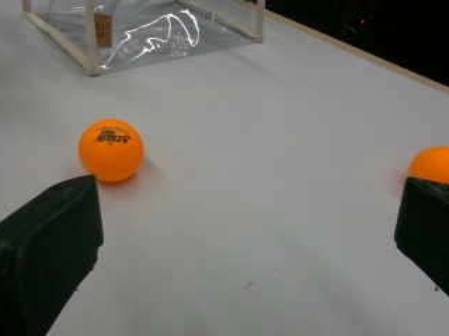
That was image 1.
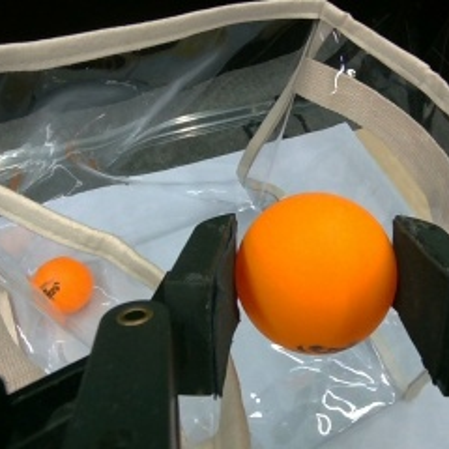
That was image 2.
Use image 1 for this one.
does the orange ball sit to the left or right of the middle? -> Left
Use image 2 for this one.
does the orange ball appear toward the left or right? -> Left
